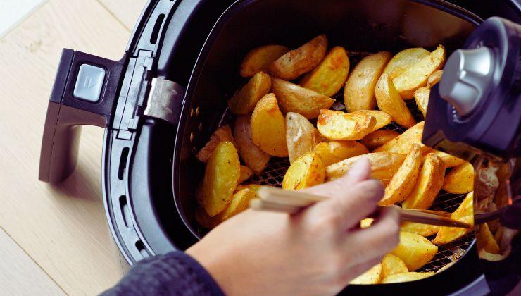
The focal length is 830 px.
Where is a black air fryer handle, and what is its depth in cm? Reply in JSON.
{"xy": [75, 109], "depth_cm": 61.7}
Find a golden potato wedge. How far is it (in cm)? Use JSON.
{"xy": [377, 165], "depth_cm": 62.6}
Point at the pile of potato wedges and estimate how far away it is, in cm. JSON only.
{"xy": [337, 140], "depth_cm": 64.4}
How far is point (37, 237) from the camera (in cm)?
76.8
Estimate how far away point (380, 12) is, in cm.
67.0
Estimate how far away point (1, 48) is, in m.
0.82
